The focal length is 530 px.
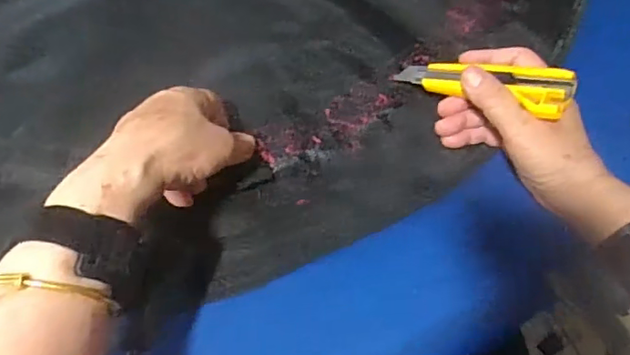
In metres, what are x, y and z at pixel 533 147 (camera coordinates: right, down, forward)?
(0.157, -0.021, 0.360)

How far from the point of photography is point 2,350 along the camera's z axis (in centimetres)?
25.8

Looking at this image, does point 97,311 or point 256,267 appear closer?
point 97,311

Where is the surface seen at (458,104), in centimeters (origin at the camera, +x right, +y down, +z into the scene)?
(11.8, -6.0, 41.6)

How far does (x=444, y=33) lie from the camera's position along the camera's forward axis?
48.4cm

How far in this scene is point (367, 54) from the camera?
0.490m

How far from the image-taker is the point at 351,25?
1.670 ft

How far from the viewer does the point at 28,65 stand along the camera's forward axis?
49.2 cm

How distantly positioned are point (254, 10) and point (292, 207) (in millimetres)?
211

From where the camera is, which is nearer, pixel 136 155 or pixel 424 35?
pixel 136 155

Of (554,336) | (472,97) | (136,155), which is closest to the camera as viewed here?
(136,155)

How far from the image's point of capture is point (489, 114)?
1.228 feet

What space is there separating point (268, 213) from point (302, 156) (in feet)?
0.179

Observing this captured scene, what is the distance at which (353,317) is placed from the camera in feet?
1.424

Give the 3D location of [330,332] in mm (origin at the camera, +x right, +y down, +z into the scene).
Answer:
(15, 124, 430)

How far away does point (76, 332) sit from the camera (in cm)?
28.2

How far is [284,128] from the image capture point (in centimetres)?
45.3

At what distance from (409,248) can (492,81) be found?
0.155m

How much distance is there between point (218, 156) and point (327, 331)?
0.549 ft

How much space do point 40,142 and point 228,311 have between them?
0.206m

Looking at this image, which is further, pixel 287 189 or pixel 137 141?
pixel 287 189

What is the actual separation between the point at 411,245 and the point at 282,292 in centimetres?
11.2

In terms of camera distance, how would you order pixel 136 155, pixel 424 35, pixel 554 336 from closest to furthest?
pixel 136 155 < pixel 424 35 < pixel 554 336
